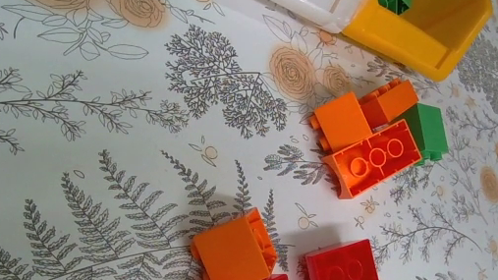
Input: please estimate depth for the orange block located at column 235, row 251
Output: about 18.4 cm
Input: To pick up the orange cube located at column 339, row 122, how wide is it across?
Output: about 3.1 cm
